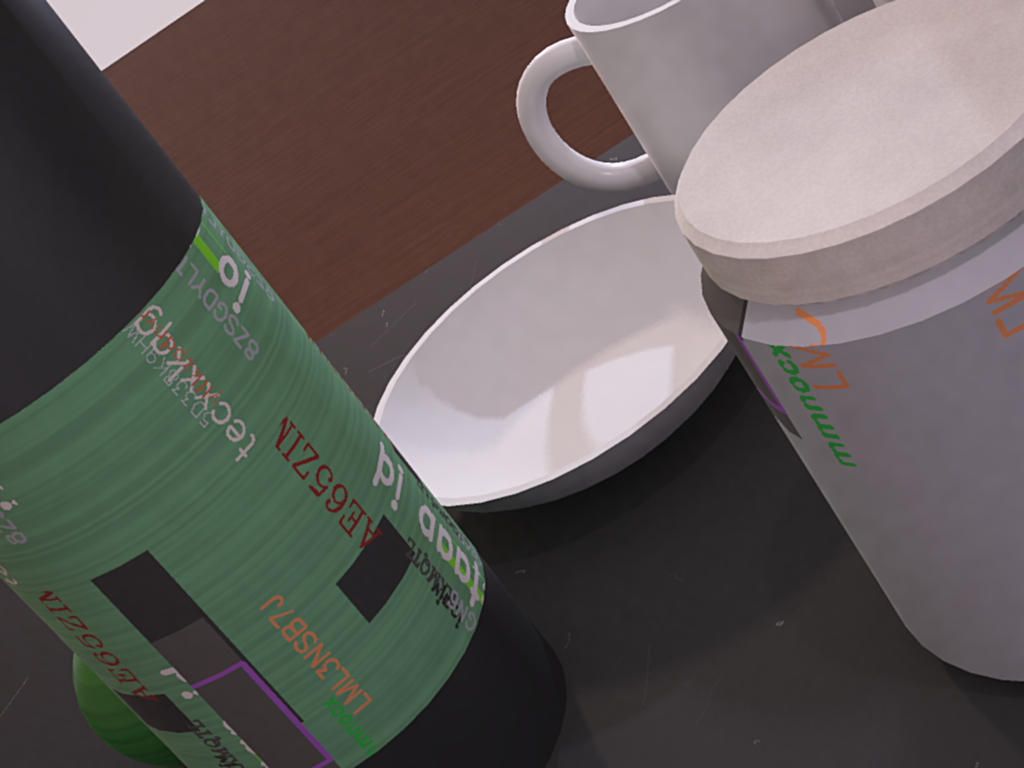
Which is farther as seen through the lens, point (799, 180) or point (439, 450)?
point (439, 450)

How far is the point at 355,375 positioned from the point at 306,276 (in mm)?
2276

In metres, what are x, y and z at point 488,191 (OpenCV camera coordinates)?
(-0.038, -0.311, 2.739)

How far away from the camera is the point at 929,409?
0.30 m

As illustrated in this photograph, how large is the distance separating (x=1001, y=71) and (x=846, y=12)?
31.2 centimetres

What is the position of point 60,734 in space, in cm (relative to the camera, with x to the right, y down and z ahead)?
(-14.7, 11.4, 55.3)

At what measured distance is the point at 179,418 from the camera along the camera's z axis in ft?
1.13

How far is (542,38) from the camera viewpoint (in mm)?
3139

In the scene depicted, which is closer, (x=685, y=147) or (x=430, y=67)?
(x=685, y=147)

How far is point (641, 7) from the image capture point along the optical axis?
576 mm

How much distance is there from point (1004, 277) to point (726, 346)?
0.573 feet

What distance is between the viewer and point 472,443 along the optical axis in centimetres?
53.6

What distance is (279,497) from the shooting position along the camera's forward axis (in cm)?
36.1

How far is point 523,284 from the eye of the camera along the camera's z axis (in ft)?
1.86

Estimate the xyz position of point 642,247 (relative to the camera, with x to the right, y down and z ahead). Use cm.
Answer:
(4.2, -4.4, 55.1)

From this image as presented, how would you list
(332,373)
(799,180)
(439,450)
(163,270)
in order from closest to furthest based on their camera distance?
1. (799,180)
2. (163,270)
3. (332,373)
4. (439,450)

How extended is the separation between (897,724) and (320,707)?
0.13 m

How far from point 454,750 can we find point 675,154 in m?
0.23

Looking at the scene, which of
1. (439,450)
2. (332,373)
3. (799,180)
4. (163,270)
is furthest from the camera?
(439,450)

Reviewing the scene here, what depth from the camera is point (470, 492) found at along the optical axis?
507mm

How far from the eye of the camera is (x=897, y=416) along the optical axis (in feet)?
1.01

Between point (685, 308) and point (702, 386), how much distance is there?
0.247 ft
